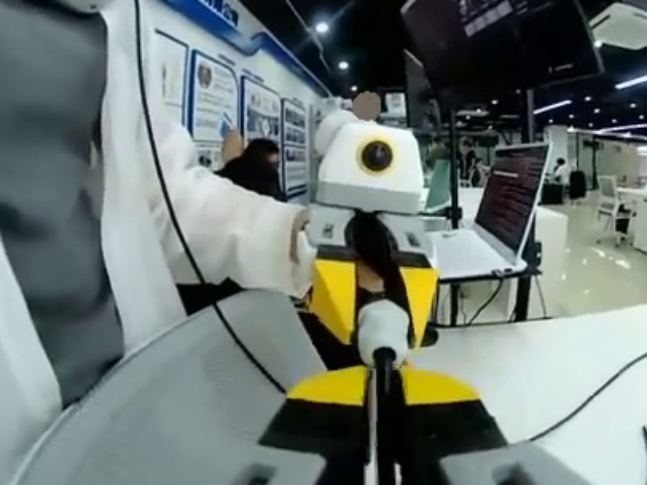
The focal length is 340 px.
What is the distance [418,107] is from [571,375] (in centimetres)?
136.4

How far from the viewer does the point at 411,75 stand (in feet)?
4.493

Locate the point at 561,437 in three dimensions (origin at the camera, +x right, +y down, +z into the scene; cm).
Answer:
(29.4, 27.0, 30.4)

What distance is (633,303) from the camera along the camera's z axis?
178.7cm

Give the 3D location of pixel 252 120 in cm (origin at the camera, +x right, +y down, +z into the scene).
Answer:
(-68.2, -109.3, 290.3)

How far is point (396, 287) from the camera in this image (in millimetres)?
203

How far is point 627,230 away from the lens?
10.001 feet

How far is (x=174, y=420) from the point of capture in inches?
8.74

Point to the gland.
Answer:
(383, 329)

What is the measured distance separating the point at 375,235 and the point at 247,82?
299.6 centimetres

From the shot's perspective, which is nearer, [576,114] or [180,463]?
[180,463]

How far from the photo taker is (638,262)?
249.2 cm

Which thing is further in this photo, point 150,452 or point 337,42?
point 337,42

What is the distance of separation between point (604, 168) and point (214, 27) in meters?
5.874

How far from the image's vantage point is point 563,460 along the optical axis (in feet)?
0.878

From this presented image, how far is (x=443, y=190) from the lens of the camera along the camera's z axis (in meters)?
1.589

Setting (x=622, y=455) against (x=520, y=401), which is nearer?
(x=622, y=455)

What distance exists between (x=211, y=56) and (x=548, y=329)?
2.649 metres

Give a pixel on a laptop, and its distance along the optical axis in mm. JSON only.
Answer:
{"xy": [510, 208], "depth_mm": 638}
